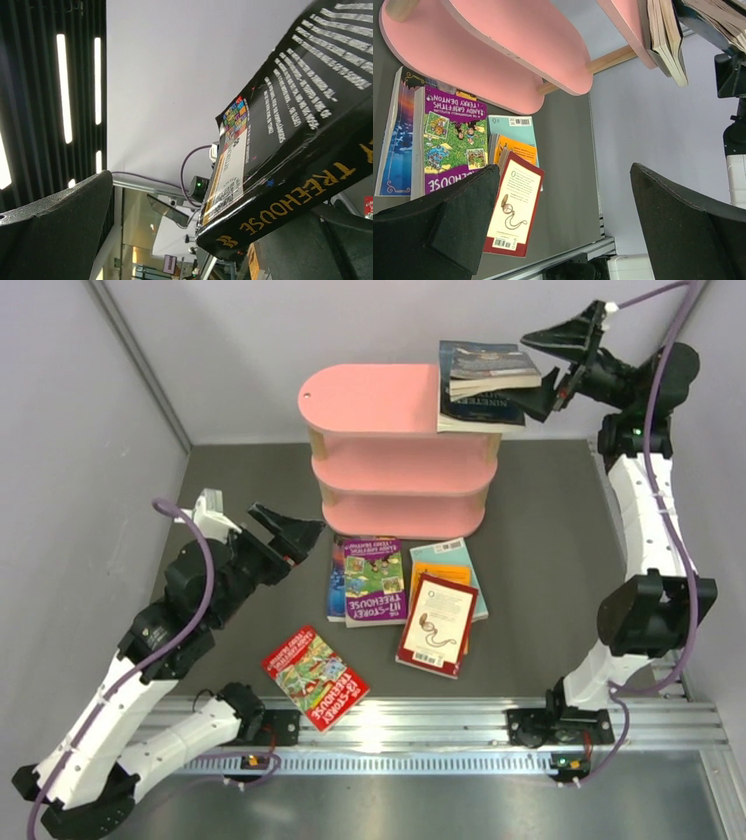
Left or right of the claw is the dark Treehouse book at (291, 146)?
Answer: Looks like right.
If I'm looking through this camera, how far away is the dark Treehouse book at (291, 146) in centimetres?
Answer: Approximately 8.2 cm.
